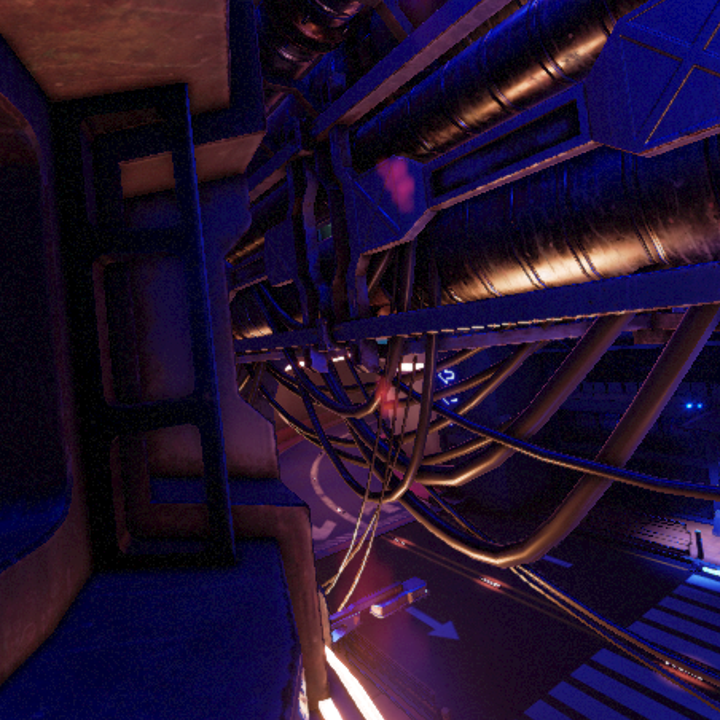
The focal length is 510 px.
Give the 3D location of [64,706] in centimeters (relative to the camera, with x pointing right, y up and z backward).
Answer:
(-54, -63, -106)

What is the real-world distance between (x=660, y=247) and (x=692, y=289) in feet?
2.77

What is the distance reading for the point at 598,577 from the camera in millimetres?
21301

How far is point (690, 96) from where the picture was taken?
2.22 meters

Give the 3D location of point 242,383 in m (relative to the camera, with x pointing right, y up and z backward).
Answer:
(-2.69, -0.46, -12.24)

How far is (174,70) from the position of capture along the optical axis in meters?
1.57

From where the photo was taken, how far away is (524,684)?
53.0ft

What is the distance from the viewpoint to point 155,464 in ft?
7.64

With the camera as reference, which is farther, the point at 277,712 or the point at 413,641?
the point at 413,641

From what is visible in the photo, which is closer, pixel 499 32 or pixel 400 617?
pixel 499 32

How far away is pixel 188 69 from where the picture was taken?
1.59 metres

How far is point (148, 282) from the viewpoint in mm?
2306

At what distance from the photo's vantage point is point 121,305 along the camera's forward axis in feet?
6.09

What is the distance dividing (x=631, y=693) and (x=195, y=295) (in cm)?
1840

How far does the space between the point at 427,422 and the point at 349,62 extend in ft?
14.2

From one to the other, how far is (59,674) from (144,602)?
1.01 ft

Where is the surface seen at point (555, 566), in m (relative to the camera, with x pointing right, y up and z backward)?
(8.56, -8.81, -22.73)

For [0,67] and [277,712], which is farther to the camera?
[0,67]

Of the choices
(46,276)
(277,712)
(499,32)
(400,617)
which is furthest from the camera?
(400,617)

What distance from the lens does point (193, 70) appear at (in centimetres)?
161

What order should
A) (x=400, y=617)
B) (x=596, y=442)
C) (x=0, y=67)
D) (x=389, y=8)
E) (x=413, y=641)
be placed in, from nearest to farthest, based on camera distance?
(x=0, y=67)
(x=389, y=8)
(x=413, y=641)
(x=400, y=617)
(x=596, y=442)

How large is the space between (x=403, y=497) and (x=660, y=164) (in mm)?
4723

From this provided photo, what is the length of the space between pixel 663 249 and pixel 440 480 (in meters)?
3.22
